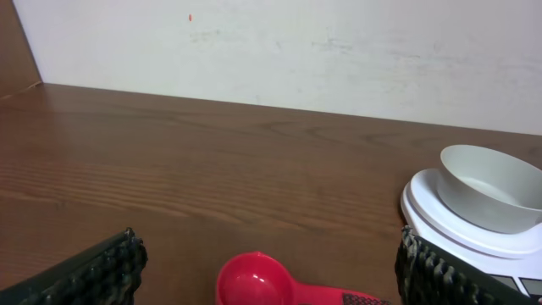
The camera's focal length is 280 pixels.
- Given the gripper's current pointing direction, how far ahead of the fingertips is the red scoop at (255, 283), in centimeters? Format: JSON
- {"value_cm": 9.6}
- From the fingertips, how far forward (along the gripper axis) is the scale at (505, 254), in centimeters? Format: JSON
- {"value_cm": 13.3}
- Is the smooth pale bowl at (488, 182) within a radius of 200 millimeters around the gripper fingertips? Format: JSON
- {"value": false}
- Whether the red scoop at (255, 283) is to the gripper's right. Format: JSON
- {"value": false}
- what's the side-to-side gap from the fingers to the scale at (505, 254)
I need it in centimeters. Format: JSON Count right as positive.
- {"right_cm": 23.6}
